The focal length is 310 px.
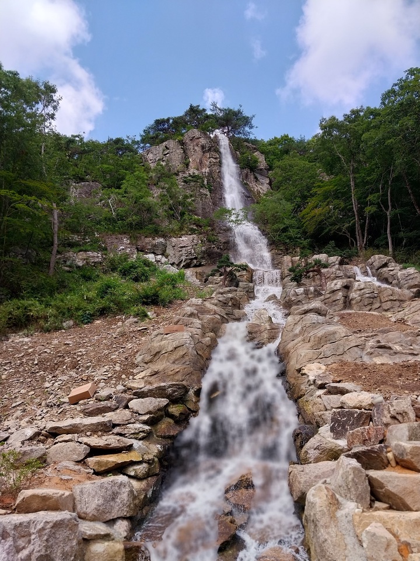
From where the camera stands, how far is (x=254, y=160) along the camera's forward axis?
34781 millimetres

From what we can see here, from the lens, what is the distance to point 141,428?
6059 mm

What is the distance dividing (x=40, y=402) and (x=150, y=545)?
405 cm

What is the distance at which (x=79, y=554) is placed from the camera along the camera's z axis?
3354 millimetres

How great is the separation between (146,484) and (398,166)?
1833cm

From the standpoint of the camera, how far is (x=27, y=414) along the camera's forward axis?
6562 millimetres

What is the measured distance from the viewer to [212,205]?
2811cm

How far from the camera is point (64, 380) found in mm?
7844

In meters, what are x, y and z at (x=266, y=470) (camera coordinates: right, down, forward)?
(1.13, 3.81, 6.19)

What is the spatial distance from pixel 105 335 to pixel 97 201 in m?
15.6

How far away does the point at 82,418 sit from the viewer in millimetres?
6047

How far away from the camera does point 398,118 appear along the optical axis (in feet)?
49.8

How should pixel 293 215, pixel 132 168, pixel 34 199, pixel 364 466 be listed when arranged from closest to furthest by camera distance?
pixel 364 466 < pixel 34 199 < pixel 293 215 < pixel 132 168

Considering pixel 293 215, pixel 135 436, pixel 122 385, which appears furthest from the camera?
pixel 293 215

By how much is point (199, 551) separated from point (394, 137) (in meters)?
17.7

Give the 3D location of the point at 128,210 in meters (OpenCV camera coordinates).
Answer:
(-5.85, -4.97, 22.00)

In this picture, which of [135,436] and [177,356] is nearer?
[135,436]

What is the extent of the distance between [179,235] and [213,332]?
490 inches

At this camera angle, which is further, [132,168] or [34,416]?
[132,168]

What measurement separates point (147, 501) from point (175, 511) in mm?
548

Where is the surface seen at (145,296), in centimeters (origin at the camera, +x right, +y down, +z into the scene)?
(-282, 70, 1347)

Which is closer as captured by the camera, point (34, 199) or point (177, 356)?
point (177, 356)

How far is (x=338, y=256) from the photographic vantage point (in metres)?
17.2
